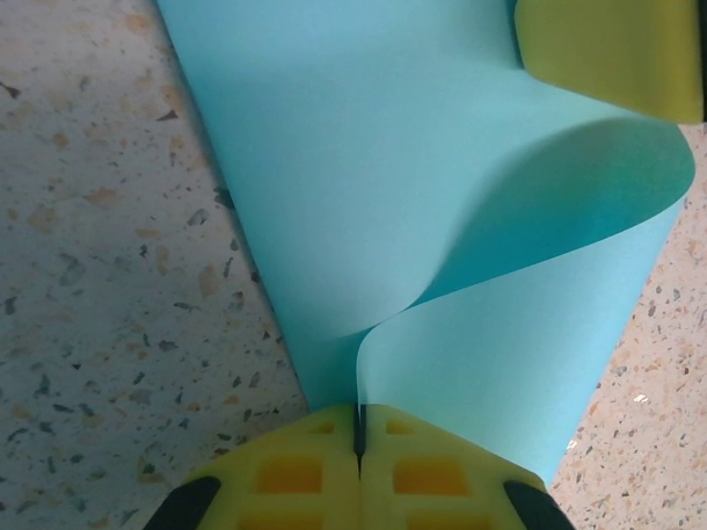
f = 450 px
Q1. How far off is pixel (191, 36) from whoever took this picture? I need it in centimeters.
A1. 7 cm.

Q2. If you measured from the camera, would pixel (73, 239) or pixel (549, 333) be closer?
A2. Pixel (73, 239).

Q3. Can you estimate how far pixel (73, 239) is from pixel (704, 333)? I need it in centimeters.
A3. 16 cm.

Q4. Say the depth of pixel (315, 390). I need it in centimeters.
A4. 9 cm.

Q5. What's the depth of pixel (225, 102) in this frame? I need it in centimeters.
A5. 7 cm.

Q6. Where along the depth axis is pixel (704, 333), counting from the camera? I need it in centimeters.
A6. 13 cm.

Q7. What distance is pixel (262, 324) from the camera at? I need it in centimeters.
A7. 8 cm.

Q8. Q: distance between pixel (191, 36) and pixel (262, 324)? I need it in centimeters.
A8. 5 cm.

